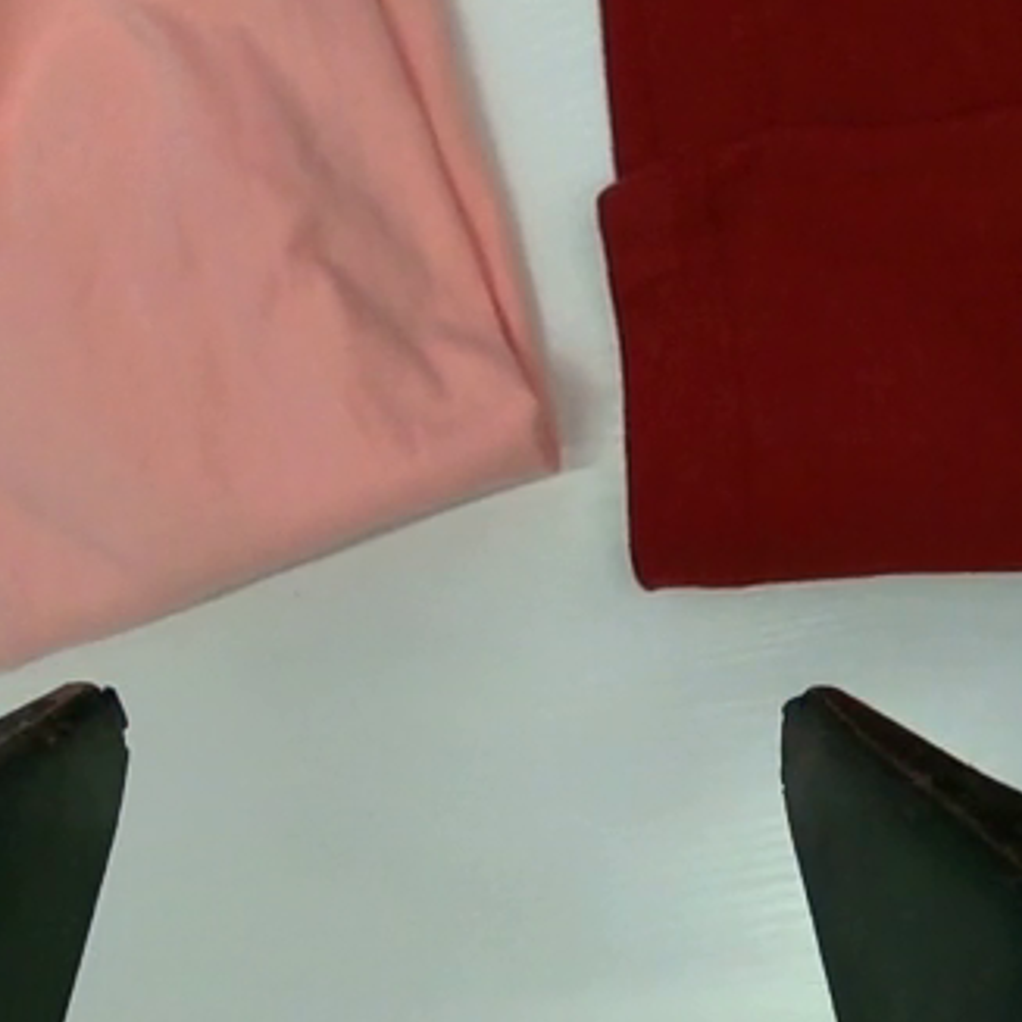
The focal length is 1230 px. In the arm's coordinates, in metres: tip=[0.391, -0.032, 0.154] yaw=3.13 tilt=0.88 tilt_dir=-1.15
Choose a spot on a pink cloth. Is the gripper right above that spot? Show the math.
Pink cloth: at (60, 210)
Spot straight below the gripper: (746, 573)
Error right in the picture ≈ -0.155 m
Error up in the picture ≈ 0.085 m
Picture right, in the arm's axes = (cos(yaw), sin(yaw)) = (cos(3.13), sin(3.13)) = (-1.000, 0.012)
Picture up, in the arm's axes = (-sin(yaw), cos(yaw)) = (-0.012, -1.000)
Move = error right * picture right + error up * picture up = -0.155 * (-1.000, 0.012) + 0.085 * (-0.012, -1.000) = (0.154, -0.087) m
New position = tip + move = (0.391, -0.032) + (0.154, -0.087) = (0.545, -0.119) m
Length of the move = sqrt(0.154^2 + (-0.087)^2) = 0.177 m
Lined up (within 0.02 m)? 0.177 >= 0.02, so no
